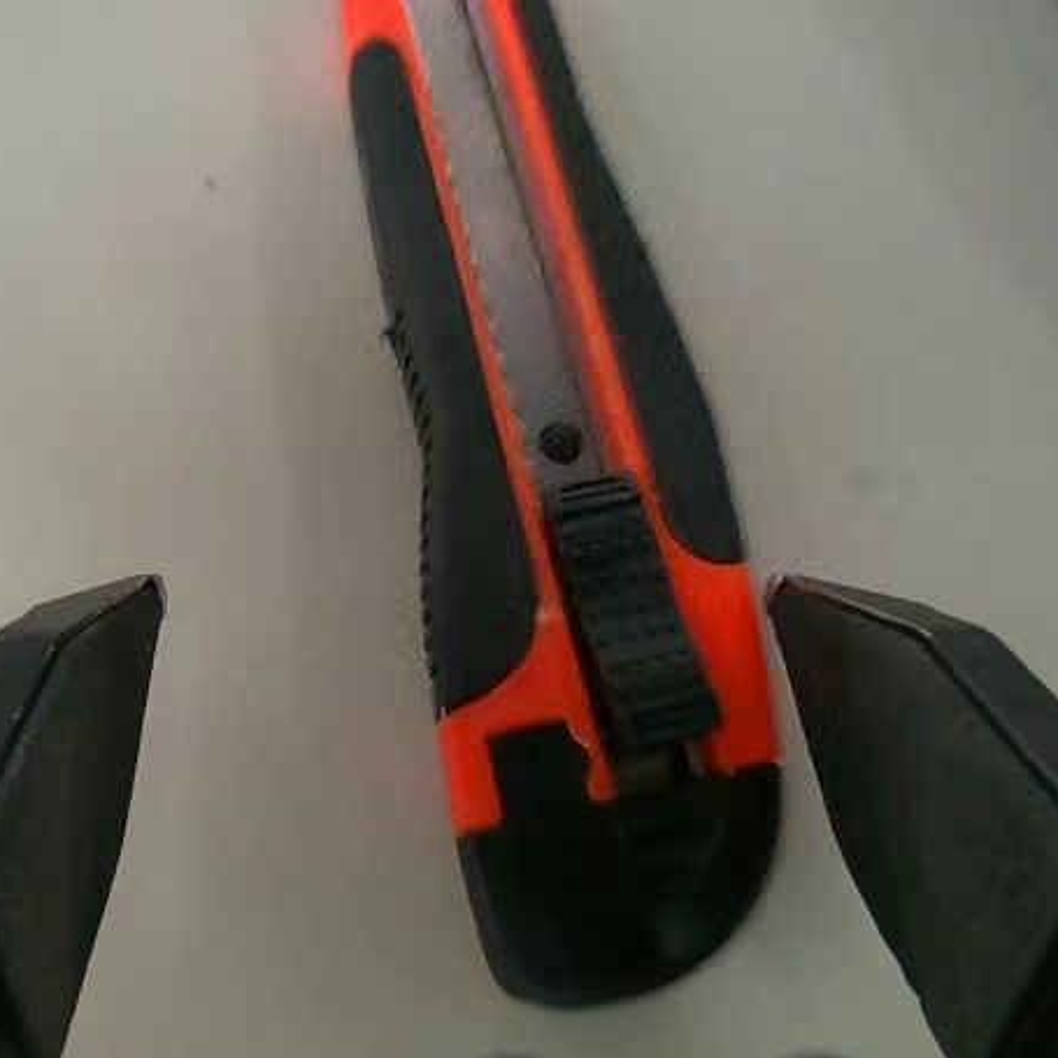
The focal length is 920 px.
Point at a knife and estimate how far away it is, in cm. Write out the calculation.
Pixel: (547, 468)
Edge pixels: (421, 510), (725, 466)
Size in the image = √((725 - 421)² + (510 - 466)²) = 307 px
True size ≈ 3.6 cm
Distance = focal length · true size / size in the image = 920 · 3.6 / 307 = 10.8 cm
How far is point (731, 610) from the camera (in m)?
0.102
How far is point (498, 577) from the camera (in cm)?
10.3
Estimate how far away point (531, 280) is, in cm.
11.5
